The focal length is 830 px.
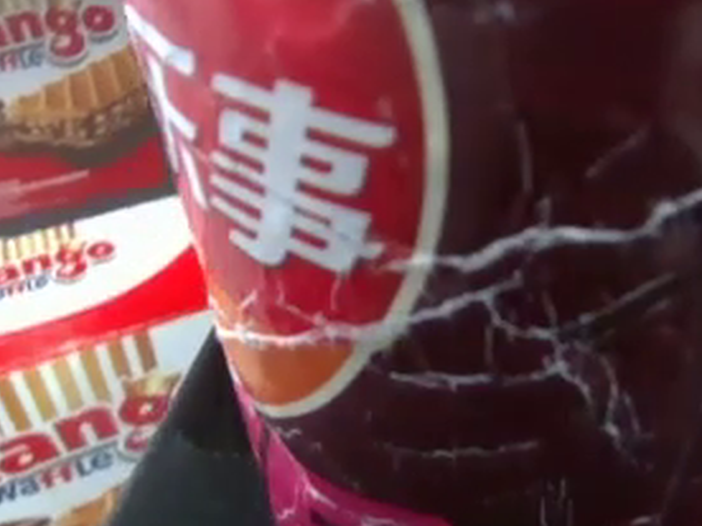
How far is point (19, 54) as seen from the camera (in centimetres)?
37.9

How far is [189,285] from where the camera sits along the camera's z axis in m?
0.217

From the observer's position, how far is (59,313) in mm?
213

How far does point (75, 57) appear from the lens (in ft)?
1.279

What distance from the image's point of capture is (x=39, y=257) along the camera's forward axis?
0.226 meters

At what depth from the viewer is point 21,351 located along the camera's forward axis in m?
0.206
